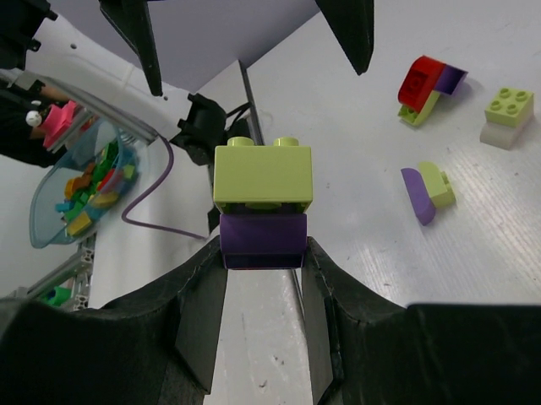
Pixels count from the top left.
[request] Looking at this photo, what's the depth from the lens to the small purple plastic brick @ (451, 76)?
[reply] roughly 39.0 centimeters
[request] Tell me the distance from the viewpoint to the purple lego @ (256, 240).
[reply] roughly 12.2 centimeters
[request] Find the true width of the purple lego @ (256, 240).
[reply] roughly 3.1 centimeters
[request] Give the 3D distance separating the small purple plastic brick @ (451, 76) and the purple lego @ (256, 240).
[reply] roughly 37.9 centimeters
